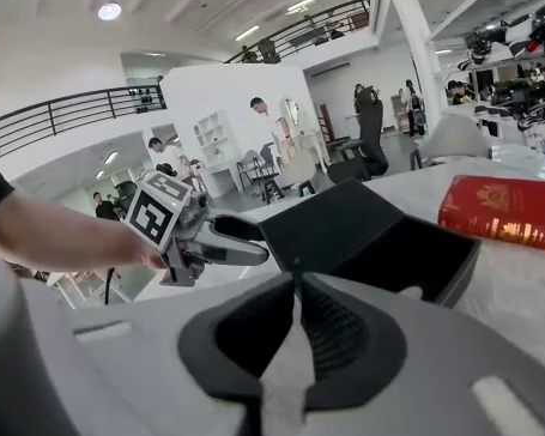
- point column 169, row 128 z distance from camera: 15.7 feet
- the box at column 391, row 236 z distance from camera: 0.8 feet
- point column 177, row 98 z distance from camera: 12.6 feet
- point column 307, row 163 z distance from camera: 4.3 feet
